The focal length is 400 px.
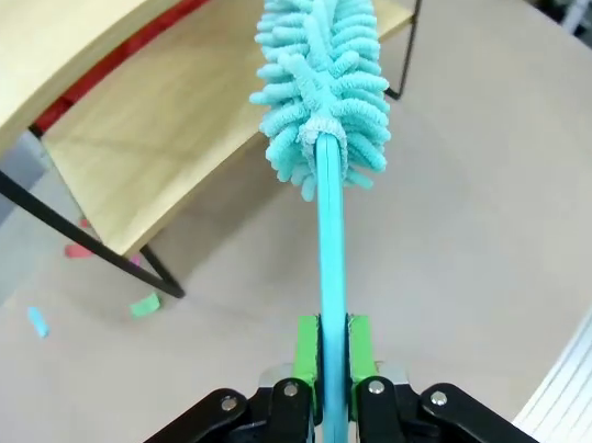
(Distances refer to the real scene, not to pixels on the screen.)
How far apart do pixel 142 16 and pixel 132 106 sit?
0.704 feet

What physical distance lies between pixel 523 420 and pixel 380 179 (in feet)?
1.414

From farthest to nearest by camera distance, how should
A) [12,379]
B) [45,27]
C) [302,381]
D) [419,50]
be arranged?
[419,50]
[12,379]
[45,27]
[302,381]

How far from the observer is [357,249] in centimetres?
47.3

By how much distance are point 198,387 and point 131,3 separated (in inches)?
15.72

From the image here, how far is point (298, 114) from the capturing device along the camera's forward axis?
16.3 centimetres

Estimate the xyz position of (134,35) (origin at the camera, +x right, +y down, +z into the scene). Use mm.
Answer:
(-253, -287, 539)

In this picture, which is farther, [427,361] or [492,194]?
[492,194]

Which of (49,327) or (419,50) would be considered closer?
(49,327)

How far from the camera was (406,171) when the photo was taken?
503 millimetres

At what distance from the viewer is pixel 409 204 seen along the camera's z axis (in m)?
0.487

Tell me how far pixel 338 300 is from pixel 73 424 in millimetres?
485

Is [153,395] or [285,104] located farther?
[153,395]

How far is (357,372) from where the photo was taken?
114 mm

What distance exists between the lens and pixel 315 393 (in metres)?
0.117

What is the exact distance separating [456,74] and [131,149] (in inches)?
18.80

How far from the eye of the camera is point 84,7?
18.6cm

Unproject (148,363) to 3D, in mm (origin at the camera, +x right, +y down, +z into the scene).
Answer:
(-182, 172, 446)

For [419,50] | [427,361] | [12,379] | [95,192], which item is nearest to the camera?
[95,192]

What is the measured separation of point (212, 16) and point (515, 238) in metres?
0.462

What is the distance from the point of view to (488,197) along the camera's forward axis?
47.9 centimetres

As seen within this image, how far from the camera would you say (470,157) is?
50.2cm

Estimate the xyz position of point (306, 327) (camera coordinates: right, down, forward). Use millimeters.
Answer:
(4, 37, 136)
